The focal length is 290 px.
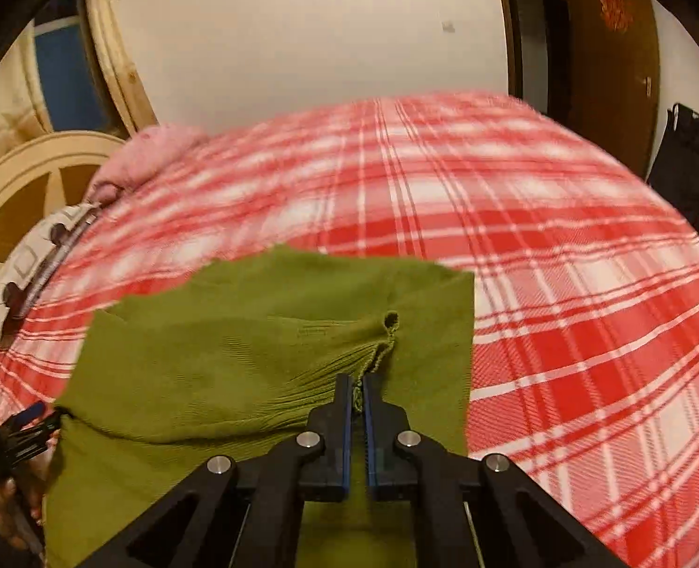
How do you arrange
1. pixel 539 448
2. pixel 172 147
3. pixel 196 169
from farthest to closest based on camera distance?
pixel 172 147 > pixel 196 169 > pixel 539 448

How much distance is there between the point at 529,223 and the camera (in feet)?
0.896

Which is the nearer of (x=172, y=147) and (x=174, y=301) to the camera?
(x=174, y=301)

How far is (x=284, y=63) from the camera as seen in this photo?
1.421m

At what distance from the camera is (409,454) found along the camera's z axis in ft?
0.243

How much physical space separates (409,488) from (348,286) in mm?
172

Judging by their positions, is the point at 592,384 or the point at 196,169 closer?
the point at 592,384

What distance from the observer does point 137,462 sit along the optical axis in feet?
0.478

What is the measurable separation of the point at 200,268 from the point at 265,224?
10.1 centimetres

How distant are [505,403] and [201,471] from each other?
16.8 cm

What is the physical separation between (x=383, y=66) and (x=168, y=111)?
4.632 feet

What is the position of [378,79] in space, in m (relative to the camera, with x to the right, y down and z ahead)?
(0.186, -1.370, 1.563)

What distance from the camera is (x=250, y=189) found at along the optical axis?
473 millimetres

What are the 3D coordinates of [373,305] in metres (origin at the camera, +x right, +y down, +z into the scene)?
(0.018, 0.015, 0.211)

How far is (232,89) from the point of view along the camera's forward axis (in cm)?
146.2

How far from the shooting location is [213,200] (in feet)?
1.566

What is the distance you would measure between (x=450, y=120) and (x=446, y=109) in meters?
0.162

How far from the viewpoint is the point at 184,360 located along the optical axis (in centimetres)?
20.7

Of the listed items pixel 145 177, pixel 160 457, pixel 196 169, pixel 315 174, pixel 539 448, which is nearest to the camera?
pixel 539 448

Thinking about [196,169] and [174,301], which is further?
[196,169]

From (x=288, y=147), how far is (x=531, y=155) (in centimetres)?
52.2

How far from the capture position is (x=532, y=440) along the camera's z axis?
128 mm

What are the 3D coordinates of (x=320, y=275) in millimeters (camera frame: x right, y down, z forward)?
(-25, -7, 247)
